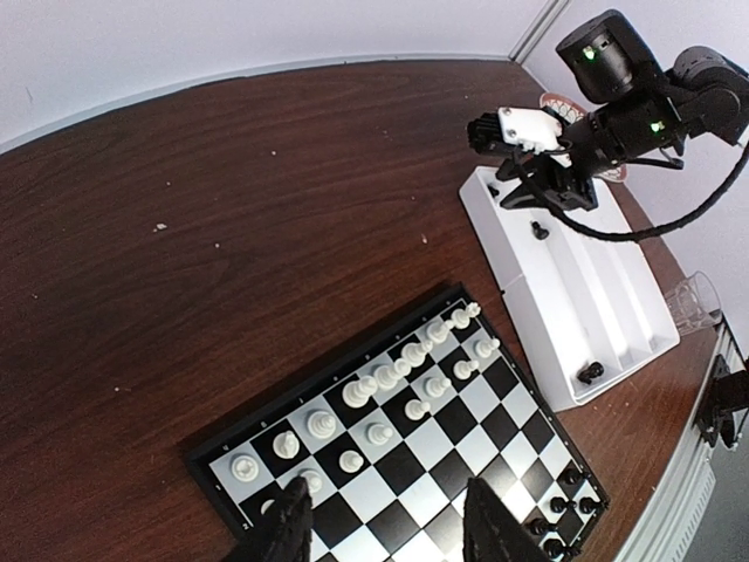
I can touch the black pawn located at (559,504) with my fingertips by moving 157 mm right, 211 mm down and 134 mm forward.
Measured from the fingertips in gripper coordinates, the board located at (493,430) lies 90 mm right, 148 mm down and 176 mm forward.
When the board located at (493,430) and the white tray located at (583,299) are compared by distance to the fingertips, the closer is the board.
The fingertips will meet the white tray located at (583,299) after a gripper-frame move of 224 mm right, 89 mm down and 314 mm forward.
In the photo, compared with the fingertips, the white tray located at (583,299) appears higher.
